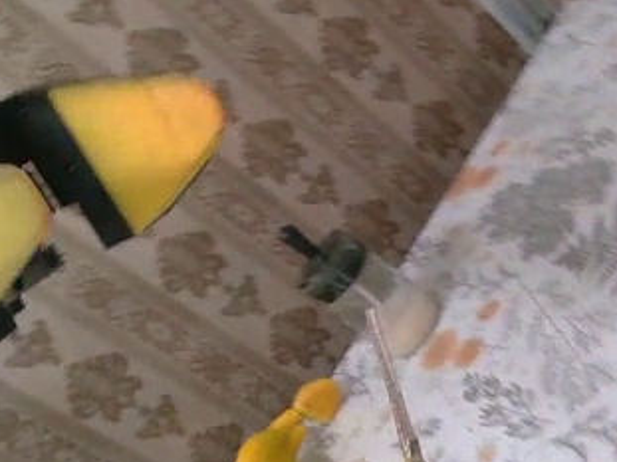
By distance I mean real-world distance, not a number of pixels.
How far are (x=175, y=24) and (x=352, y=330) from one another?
35.7 centimetres

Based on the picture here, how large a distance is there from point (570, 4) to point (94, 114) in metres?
0.701

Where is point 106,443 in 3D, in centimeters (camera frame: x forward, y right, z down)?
(75.8, -18.8, 20.0)

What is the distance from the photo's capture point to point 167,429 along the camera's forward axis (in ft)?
2.554

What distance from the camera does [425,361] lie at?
63.2cm

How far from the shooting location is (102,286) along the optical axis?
0.756 metres

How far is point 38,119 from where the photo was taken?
0.289m

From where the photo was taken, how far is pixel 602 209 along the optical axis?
1.844 ft

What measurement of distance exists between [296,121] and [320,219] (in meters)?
0.104

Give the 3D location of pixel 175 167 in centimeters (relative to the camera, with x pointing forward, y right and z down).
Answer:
(27.9, -4.5, -2.2)

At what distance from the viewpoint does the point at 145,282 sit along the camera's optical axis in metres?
0.771

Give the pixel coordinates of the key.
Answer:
[403,427]

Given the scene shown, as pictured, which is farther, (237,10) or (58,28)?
(237,10)

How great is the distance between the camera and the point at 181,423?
0.783m

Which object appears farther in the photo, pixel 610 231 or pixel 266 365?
pixel 266 365

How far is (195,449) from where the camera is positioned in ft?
2.586

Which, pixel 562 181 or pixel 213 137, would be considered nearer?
pixel 213 137

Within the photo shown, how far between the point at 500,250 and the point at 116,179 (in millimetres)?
425
